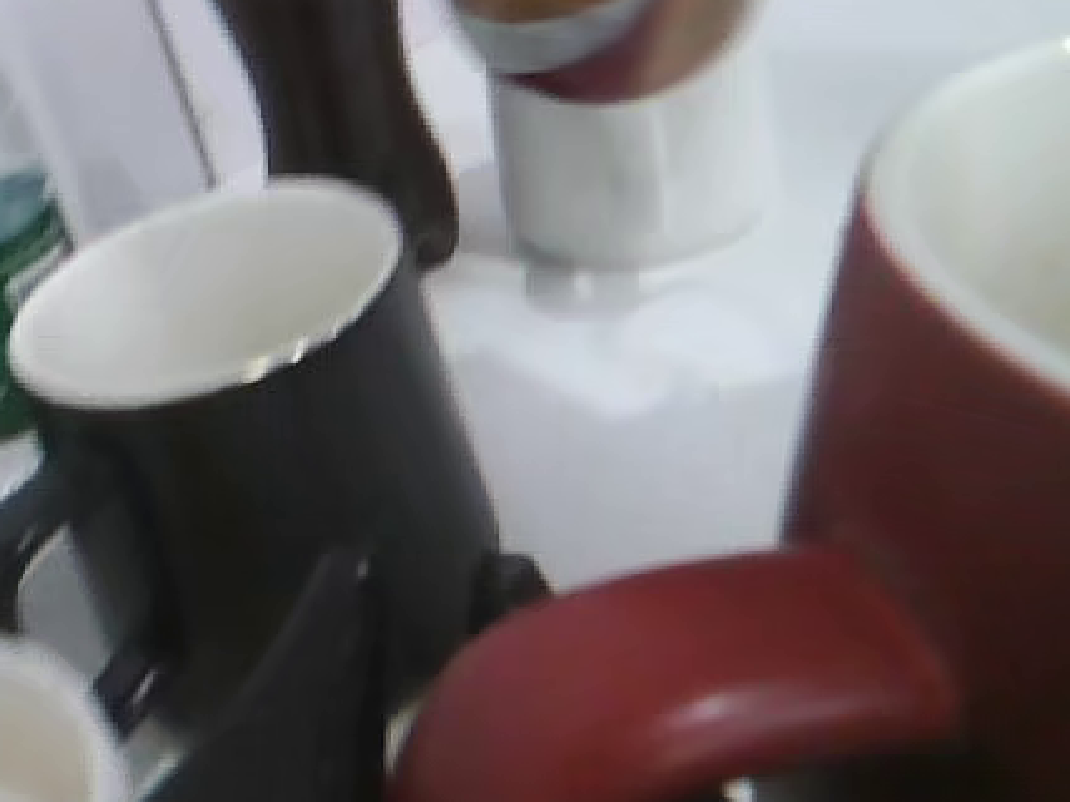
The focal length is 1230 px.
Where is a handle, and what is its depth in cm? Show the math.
Position in the image: (625, 697)
Edges: (582, 592), (674, 800)
Span in the image = √((674 − 582)² + (800 − 592)²) = 227 px
Physical span ≈ 1.2 cm
Depth = focal length × physical span / span in the image = 1230 × 1.2 / 227 = 6.5 cm
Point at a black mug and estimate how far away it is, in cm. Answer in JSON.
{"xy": [274, 304], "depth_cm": 25.3}
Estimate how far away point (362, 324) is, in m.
0.204
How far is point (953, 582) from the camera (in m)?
0.070
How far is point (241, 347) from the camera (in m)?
0.256
